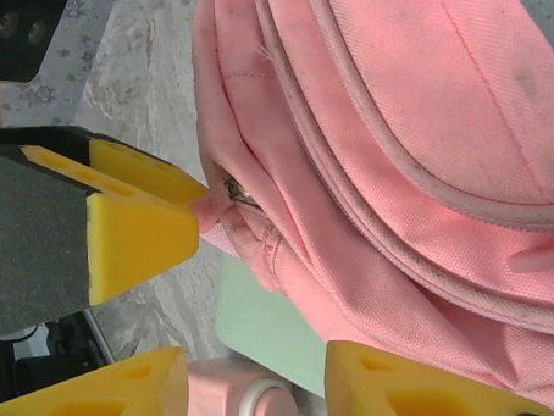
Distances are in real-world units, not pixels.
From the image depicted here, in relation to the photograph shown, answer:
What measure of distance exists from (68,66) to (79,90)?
0.036m

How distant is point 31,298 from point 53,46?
1.723ft

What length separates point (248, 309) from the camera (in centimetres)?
25.2

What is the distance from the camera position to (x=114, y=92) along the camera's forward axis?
491 millimetres

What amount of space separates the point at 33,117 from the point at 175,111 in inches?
11.65

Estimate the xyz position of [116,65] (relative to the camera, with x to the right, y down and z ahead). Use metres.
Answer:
(-0.171, -0.152, 0.493)

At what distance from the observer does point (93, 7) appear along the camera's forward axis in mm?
557

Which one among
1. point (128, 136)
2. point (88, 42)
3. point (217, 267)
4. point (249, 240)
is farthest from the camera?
point (88, 42)

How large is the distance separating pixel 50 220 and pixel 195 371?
0.169m

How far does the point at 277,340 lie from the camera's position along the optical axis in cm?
23.6

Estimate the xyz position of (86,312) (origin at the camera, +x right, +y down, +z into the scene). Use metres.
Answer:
(-0.197, 0.108, 0.485)

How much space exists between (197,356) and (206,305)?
0.039m

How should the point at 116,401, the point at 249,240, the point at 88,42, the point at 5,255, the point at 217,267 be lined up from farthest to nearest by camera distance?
the point at 88,42, the point at 217,267, the point at 249,240, the point at 5,255, the point at 116,401

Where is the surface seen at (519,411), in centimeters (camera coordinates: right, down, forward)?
(3.3, 2.8, 6.8)

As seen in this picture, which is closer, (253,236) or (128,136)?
(253,236)

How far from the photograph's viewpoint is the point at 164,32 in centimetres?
43.1

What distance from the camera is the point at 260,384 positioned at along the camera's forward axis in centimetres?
26.0

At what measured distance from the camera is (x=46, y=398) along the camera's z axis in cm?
7.3

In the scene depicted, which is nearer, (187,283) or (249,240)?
(249,240)

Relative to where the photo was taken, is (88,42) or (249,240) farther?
(88,42)

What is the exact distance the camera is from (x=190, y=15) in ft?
1.319

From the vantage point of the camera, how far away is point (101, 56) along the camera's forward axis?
20.41 inches

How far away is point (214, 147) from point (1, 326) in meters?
0.091
